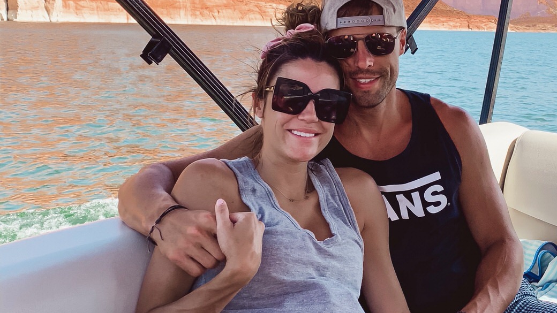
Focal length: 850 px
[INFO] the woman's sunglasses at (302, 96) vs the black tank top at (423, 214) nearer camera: The woman's sunglasses
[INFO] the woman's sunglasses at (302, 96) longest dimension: 14.8 centimetres
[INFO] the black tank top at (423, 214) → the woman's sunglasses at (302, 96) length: 40.0 centimetres
